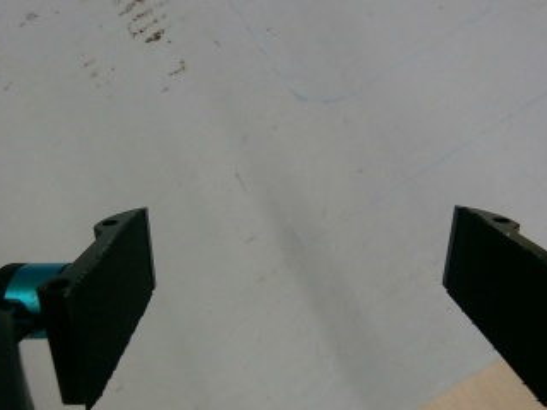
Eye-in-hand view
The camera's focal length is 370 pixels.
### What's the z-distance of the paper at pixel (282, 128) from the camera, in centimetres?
26.3 cm.

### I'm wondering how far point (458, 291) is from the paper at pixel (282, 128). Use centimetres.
18.6 cm.

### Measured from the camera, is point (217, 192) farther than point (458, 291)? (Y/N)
Y.

